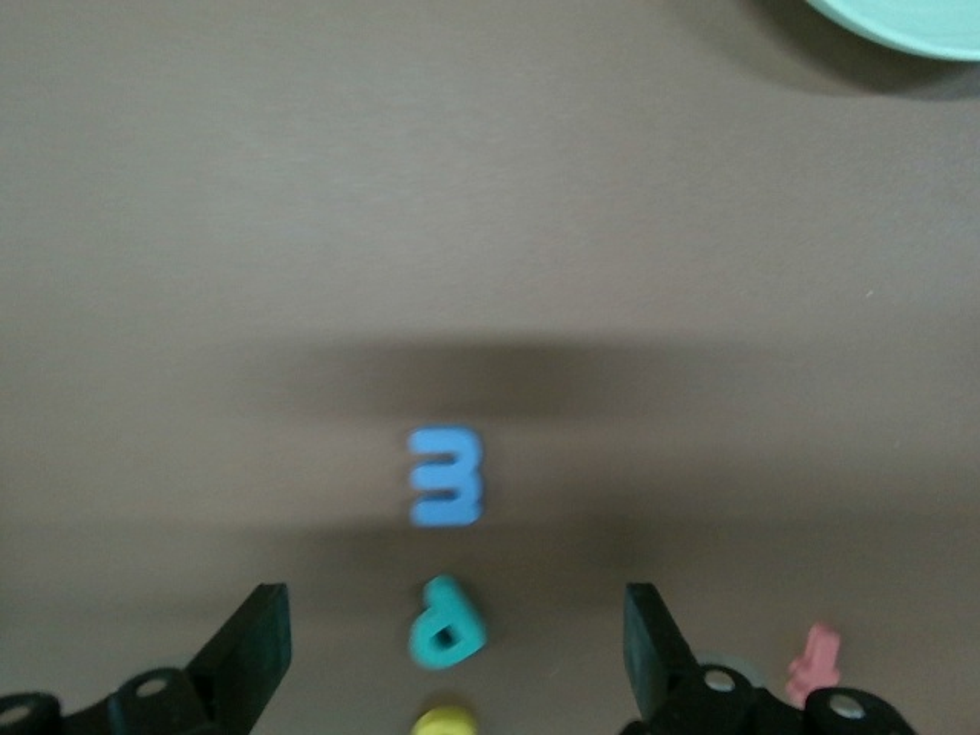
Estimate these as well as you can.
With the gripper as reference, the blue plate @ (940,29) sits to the right.
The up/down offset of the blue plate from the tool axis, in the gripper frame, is 0.172 m up.
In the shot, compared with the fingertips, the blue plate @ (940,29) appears higher.
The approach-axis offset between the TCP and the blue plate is 0.046 m.
